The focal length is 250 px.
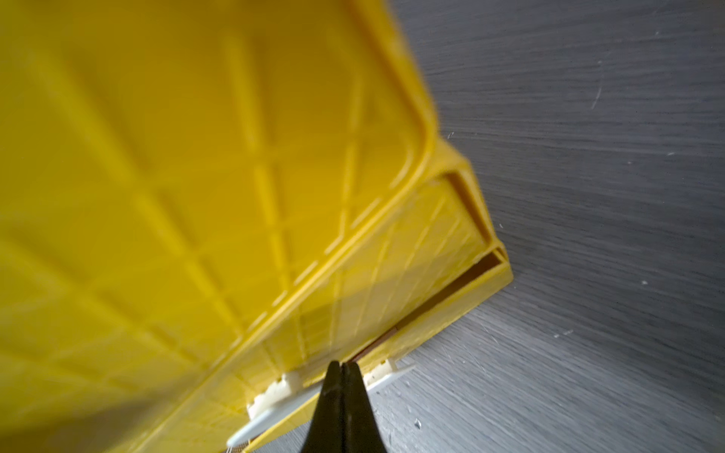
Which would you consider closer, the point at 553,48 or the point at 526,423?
the point at 526,423

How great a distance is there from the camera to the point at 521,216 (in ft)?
0.513

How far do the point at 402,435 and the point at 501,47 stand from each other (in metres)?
0.263

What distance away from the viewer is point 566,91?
0.511 feet

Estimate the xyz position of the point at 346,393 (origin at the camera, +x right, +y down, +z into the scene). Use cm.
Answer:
(-0.1, 4.5, 7.5)

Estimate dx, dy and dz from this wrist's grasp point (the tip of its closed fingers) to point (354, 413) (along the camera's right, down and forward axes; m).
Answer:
(0.001, -0.005, -0.028)

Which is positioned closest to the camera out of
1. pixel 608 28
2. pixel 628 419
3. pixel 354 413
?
pixel 354 413

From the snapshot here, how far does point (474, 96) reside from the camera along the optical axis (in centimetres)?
18.9

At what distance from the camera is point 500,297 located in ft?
0.503

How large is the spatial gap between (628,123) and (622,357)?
11.3 cm

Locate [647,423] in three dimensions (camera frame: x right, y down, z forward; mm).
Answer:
(132, 80, 113)

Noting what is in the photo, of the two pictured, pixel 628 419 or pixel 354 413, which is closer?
pixel 354 413

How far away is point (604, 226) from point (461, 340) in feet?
0.316

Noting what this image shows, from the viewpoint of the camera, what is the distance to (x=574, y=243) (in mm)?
139

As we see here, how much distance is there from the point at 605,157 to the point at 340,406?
0.587 ft

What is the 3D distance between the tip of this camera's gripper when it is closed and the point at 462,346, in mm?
97

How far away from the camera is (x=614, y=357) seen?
12.2 centimetres

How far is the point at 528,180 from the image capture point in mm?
158

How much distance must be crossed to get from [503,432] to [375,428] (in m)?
0.124

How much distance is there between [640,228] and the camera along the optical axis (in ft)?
0.413

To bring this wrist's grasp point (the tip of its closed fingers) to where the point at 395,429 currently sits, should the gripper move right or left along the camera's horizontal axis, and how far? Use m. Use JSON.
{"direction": "right", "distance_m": 0.031}

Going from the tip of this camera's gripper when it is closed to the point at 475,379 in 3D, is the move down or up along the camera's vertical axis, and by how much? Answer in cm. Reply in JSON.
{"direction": "down", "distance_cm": 3.4}

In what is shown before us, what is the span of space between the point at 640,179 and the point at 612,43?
79mm

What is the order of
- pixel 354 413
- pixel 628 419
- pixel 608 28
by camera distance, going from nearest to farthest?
pixel 354 413 < pixel 628 419 < pixel 608 28

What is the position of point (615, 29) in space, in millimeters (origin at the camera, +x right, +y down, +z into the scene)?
(156, -109, 148)

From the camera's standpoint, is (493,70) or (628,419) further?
(493,70)

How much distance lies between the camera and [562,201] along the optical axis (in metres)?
0.146
